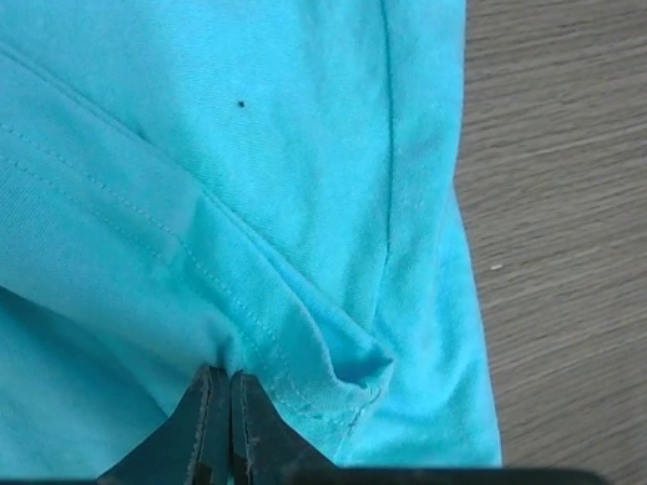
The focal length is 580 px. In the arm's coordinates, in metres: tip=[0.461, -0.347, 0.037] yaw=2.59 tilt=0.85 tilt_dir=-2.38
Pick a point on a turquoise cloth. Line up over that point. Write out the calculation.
Turquoise cloth: pixel (70, 181)
Spot straight below the gripper: (221, 377)
Offset right in the image: about -0.038 m
Offset up in the image: about 0.048 m
Image right, in the arm's axes = (cos(yaw), sin(yaw)) = (cos(2.59), sin(2.59)) = (-0.852, 0.524)
Image up, in the arm's axes = (-sin(yaw), cos(yaw)) = (-0.524, -0.852)
Move = offset right * image right + offset up * image up = -0.038 * (-0.852, 0.524) + 0.048 * (-0.524, -0.852) = (0.007, -0.061) m
New position = tip + move = (0.461, -0.347) + (0.007, -0.061) = (0.468, -0.408) m
Distance to move = sqrt(0.007^2 + (-0.061)^2) = 0.061 m
Lined up to begin with (within 0.02 m)? 0.061 >= 0.02, so no
